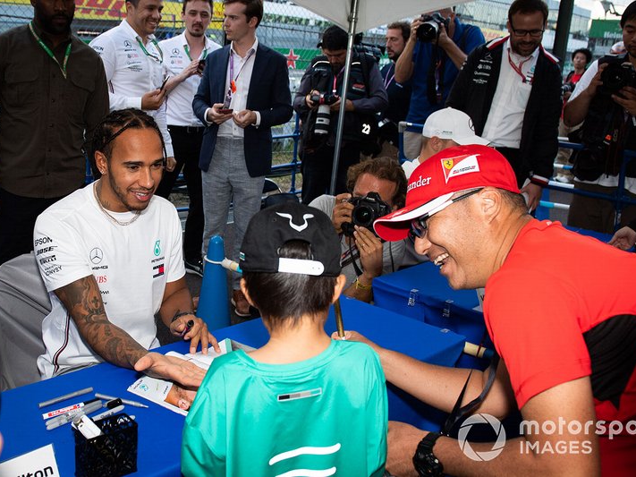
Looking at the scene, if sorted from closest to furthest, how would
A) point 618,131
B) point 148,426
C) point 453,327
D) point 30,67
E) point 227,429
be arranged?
point 227,429, point 148,426, point 453,327, point 30,67, point 618,131

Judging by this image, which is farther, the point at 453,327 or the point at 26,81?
the point at 26,81

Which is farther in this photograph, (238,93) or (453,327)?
(238,93)

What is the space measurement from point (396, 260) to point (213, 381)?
87.8 inches

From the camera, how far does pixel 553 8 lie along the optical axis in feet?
31.5

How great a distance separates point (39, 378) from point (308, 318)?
1.40m

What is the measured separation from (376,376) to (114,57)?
12.7 ft

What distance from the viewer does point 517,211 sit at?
1796 mm

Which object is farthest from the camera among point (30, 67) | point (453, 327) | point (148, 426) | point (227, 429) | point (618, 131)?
point (618, 131)

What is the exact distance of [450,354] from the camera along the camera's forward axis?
99.9 inches

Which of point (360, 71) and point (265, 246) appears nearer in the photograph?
point (265, 246)

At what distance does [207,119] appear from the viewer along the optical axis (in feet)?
15.5

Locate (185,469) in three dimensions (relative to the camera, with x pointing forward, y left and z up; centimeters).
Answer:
(144, 31, -53)

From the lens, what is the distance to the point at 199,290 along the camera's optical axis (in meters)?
5.19

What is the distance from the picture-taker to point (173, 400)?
1834mm

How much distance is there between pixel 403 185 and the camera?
337cm

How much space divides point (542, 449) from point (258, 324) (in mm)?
1275

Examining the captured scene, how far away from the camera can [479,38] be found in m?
5.78

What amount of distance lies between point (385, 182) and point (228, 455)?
6.96ft

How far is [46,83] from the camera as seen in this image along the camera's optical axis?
374cm

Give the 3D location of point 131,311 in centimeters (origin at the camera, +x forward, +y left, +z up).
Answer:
(244, 73, -29)

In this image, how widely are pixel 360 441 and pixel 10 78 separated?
10.5 feet

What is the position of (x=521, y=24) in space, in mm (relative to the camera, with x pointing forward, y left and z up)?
(4323, -1417, 1485)
